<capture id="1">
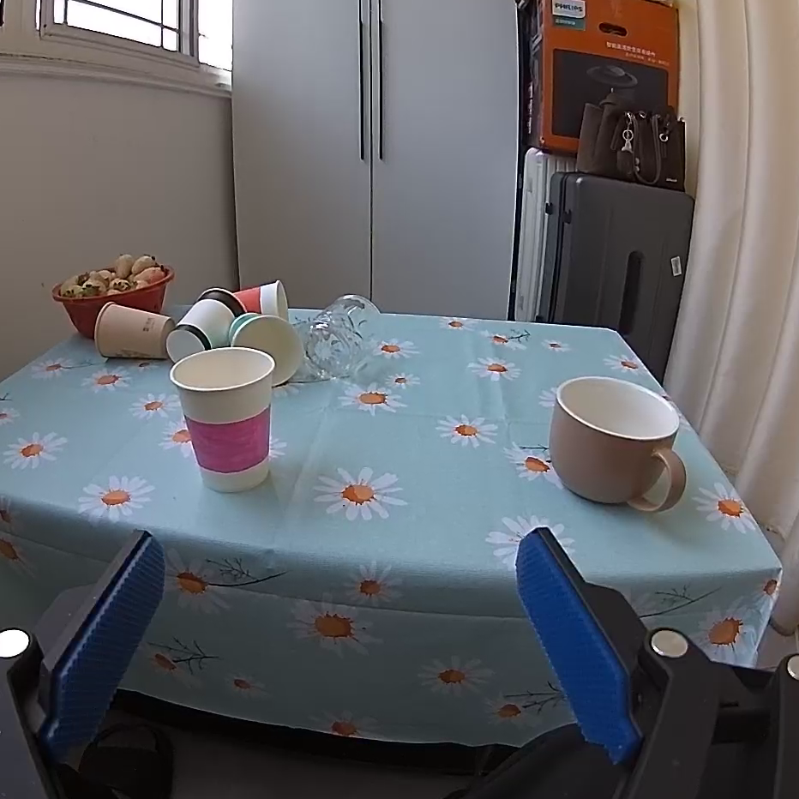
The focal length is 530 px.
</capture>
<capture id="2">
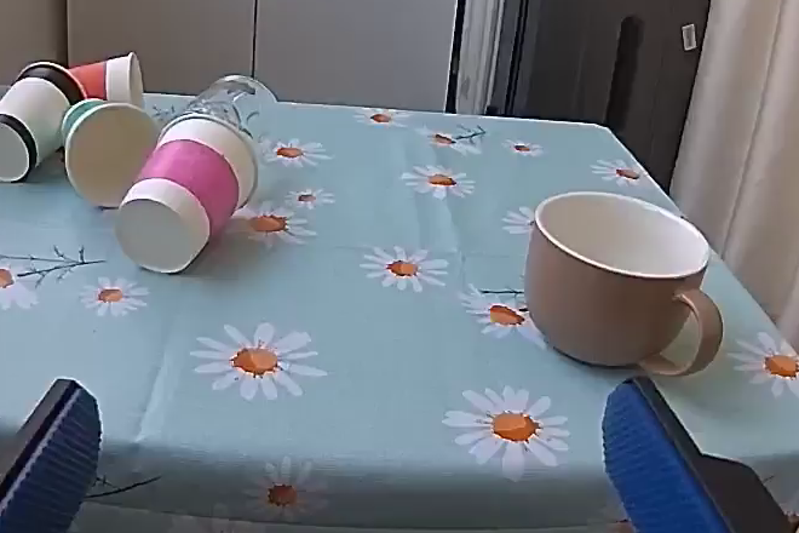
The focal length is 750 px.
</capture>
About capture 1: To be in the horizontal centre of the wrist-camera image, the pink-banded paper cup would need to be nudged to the right.
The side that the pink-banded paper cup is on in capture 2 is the left.
